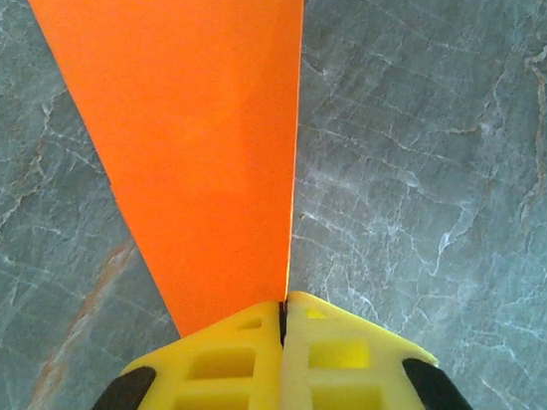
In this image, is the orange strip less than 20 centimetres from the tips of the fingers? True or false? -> True
